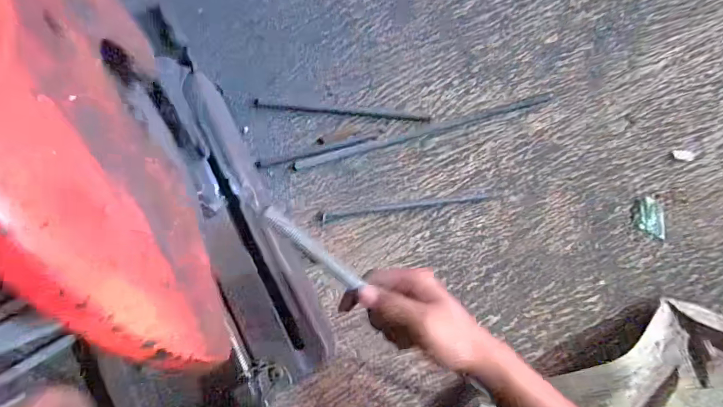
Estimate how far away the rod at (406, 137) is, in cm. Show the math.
Edges: (291, 168), (553, 96)
Actual size ≈ 40.5 cm
Size in pixels = √((553 − 291)² + (168 − 96)²) = 272 px
Focal length ≈ 410 px
Distance from the camera = focal length × actual size ÷ size in pixels = 410 × 40.5 ÷ 272 = 61.0 cm
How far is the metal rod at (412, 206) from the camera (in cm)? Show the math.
Edges: (316, 218), (491, 198)
Actual size ≈ 25.7 cm
Size in pixels = √((491 − 316)² + (218 − 198)²) = 176 px
Distance from the camera = focal length × actual size ÷ size in pixels = 410 × 25.7 ÷ 176 = 59.9 cm
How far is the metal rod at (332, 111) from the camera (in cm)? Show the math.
Edges: (252, 103), (431, 117)
Actual size ≈ 26.9 cm
Size in pixels = √((431 − 252)² + (117 − 103)²) = 180 px
Distance from the camera = focal length × actual size ÷ size in pixels = 410 × 26.9 ÷ 180 = 61.3 cm
